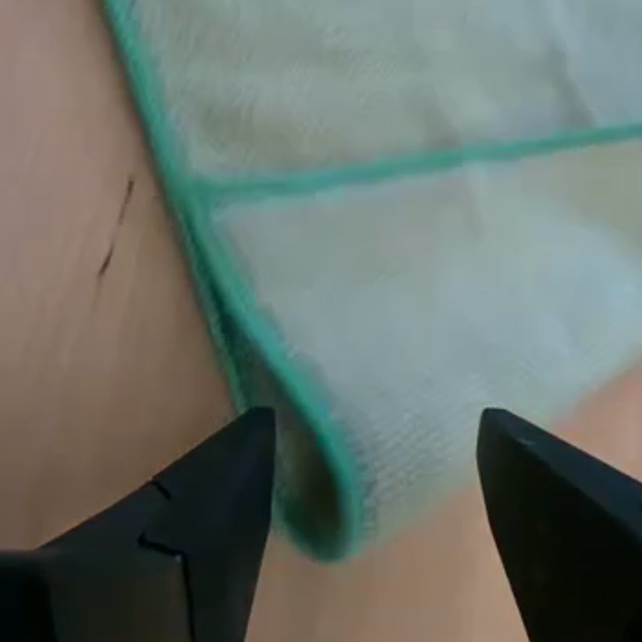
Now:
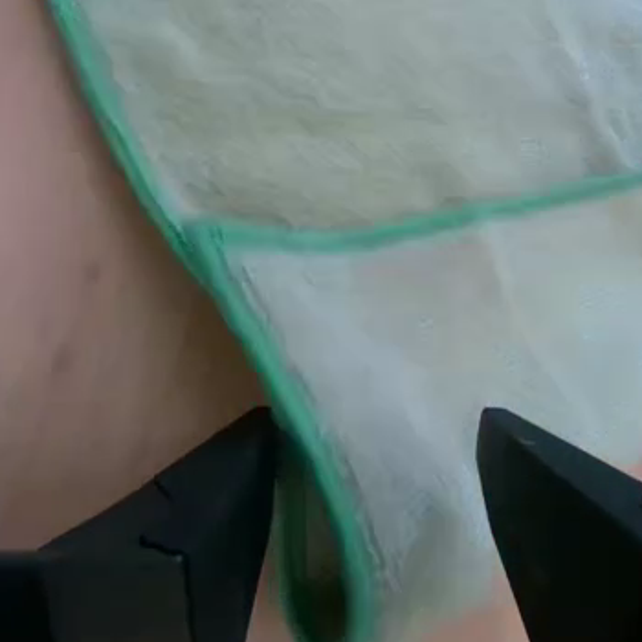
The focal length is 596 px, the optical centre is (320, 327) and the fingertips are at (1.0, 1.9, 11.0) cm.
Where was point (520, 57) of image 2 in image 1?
[508, 7]
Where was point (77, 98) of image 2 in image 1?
[109, 42]
